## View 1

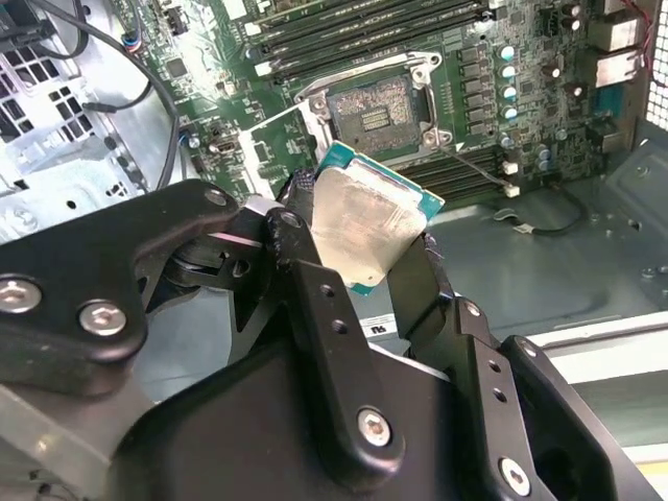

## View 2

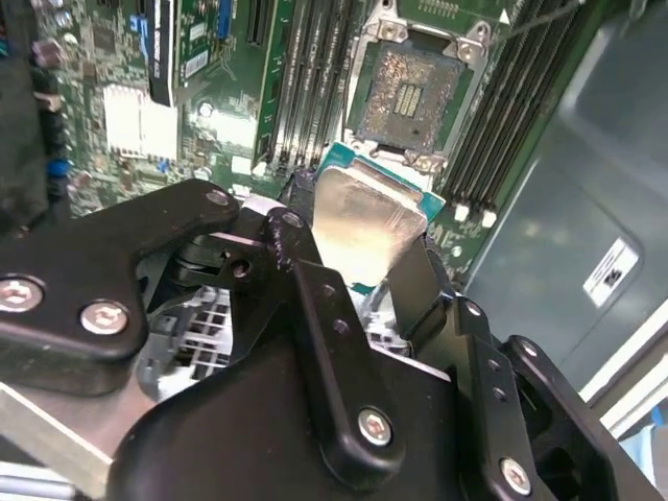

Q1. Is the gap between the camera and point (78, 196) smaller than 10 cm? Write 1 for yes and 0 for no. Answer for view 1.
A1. 0

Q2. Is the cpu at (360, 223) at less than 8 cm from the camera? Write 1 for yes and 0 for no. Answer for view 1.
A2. 0

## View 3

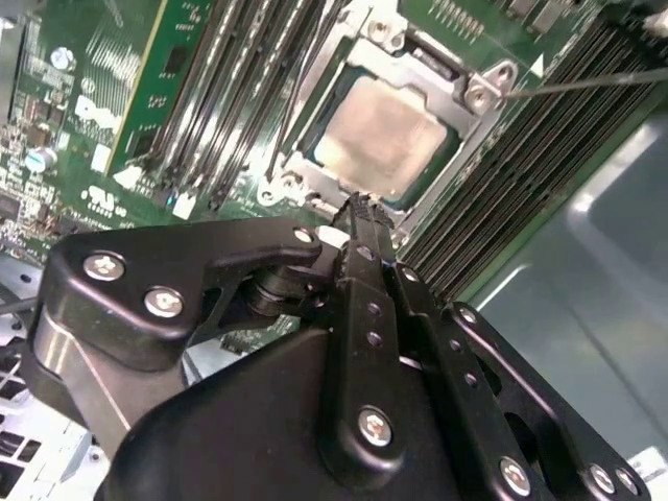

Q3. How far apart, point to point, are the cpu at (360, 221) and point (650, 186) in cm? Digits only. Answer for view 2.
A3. 13.5

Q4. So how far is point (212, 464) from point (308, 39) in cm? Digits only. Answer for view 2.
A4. 23.3

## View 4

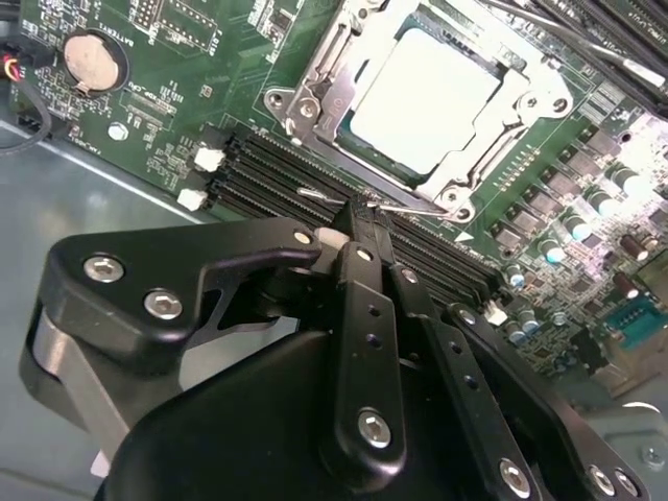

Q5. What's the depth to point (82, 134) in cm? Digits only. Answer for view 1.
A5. 29.8

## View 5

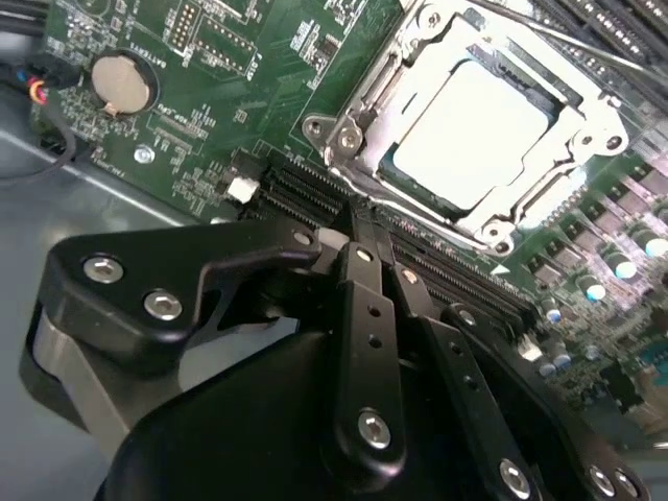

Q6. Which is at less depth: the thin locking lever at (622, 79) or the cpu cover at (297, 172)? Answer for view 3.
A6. thin locking lever

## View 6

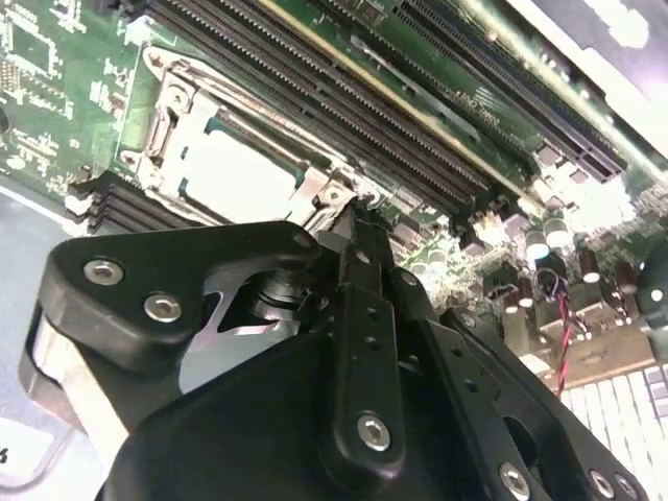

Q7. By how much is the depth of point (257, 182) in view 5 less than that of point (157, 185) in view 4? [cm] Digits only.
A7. 3.4

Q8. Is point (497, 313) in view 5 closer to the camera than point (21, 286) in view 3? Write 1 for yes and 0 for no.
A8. 1

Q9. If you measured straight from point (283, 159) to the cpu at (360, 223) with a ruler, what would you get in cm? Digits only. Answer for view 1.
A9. 18.7

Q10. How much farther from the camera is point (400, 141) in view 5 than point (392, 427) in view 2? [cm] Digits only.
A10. 8.5

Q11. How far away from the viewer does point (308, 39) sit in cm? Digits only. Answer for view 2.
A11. 23.4

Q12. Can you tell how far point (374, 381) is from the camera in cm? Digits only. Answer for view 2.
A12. 7.0

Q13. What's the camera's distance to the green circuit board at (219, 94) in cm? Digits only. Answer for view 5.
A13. 15.0

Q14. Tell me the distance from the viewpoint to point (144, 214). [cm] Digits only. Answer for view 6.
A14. 21.1

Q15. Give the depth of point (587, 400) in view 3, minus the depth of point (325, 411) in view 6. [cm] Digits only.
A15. 7.6

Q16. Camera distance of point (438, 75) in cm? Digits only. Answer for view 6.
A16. 13.1

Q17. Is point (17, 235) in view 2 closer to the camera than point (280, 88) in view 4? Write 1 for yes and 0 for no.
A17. 0

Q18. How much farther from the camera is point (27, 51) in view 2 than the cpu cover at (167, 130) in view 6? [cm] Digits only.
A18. 6.5

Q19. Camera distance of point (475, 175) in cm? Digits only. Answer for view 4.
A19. 16.9

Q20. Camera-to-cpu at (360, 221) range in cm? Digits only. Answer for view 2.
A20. 14.5

